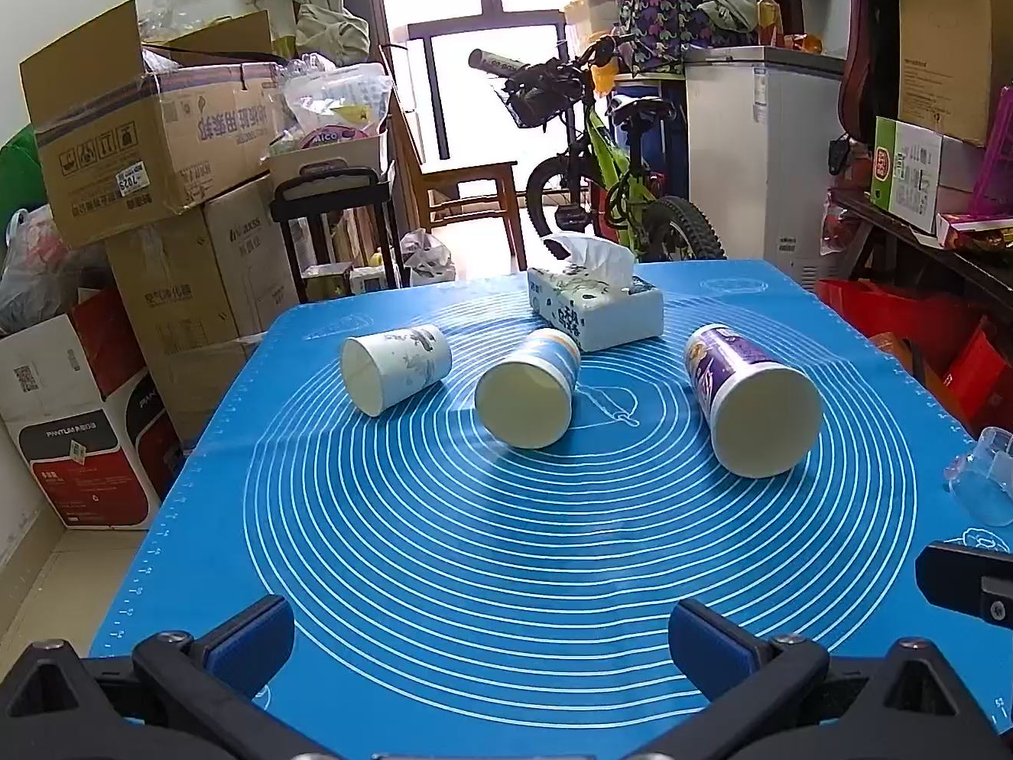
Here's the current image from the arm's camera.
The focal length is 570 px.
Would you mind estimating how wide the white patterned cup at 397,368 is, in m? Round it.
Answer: 0.06 metres
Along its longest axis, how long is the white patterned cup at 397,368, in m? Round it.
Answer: 0.09 metres
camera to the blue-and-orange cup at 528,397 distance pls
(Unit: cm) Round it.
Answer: 38 centimetres
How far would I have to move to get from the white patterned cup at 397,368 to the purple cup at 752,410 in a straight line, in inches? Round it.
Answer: 10 inches
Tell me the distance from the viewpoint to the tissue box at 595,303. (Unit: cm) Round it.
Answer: 49 centimetres
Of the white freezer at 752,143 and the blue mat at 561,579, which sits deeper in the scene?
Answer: the white freezer
